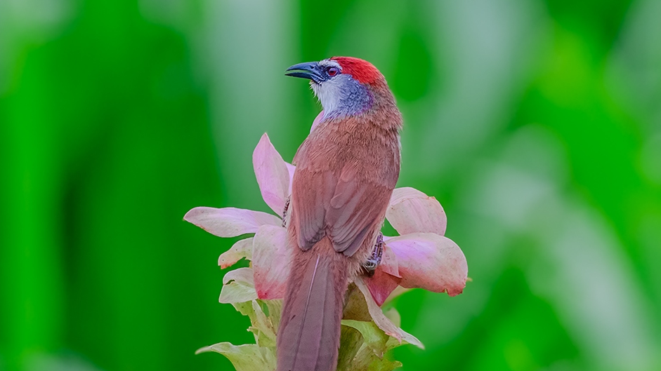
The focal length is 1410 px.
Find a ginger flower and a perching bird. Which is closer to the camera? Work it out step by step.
Ginger flower: pixel (272, 248), depth ≈ 60.2 cm
Perching bird: pixel (334, 216), depth ≈ 66.8 cm
Compare the depths: 60.2 < 66.8
Closer: ginger flower
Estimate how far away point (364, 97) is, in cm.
75.8
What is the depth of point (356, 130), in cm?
72.7
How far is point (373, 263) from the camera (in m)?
0.639
